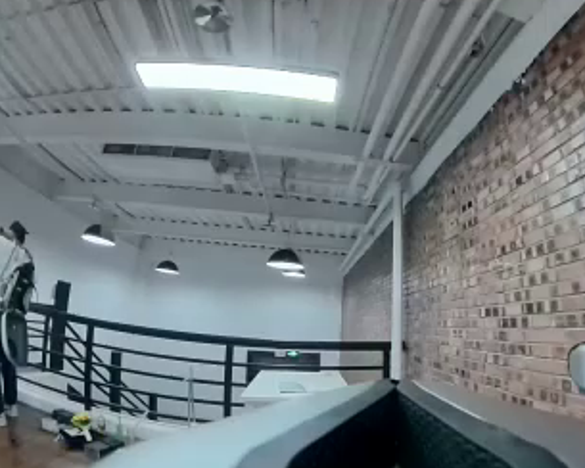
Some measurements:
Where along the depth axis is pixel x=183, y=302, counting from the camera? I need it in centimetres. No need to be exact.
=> 657 centimetres
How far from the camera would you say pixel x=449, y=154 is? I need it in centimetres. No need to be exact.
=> 187 centimetres
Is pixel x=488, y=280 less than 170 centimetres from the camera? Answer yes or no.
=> Yes
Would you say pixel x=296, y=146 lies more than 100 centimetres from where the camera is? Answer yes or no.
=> Yes
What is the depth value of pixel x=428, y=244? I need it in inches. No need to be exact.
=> 85 inches
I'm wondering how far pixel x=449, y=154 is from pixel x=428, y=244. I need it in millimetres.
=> 750 millimetres
